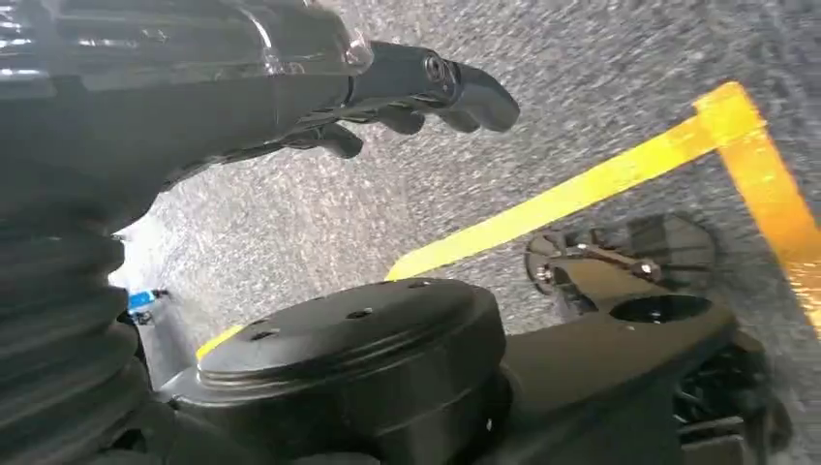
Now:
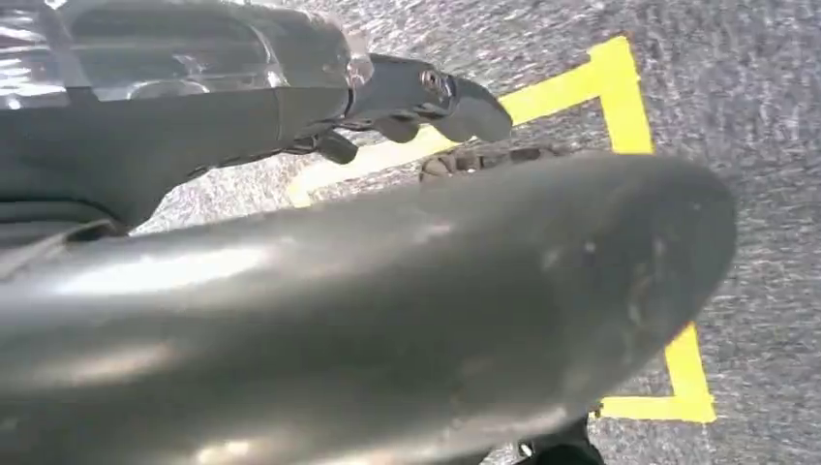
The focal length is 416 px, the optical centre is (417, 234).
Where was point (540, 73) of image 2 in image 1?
[639, 134]
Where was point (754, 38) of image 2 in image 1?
out of view
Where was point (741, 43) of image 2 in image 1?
out of view
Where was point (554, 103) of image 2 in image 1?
[660, 163]
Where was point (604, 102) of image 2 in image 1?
[724, 154]
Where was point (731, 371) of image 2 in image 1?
out of view
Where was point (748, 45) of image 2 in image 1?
out of view
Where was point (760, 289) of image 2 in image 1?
out of view
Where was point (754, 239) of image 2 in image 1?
out of view
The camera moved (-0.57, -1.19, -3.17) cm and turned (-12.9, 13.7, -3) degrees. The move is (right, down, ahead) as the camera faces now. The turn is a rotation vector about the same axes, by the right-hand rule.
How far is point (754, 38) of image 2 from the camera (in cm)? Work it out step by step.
In image 1: out of view, so can't triangulate
Depth by eye ≈ 43.9 cm
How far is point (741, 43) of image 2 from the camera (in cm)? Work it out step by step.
In image 1: out of view, so can't triangulate
Depth by eye ≈ 44.5 cm
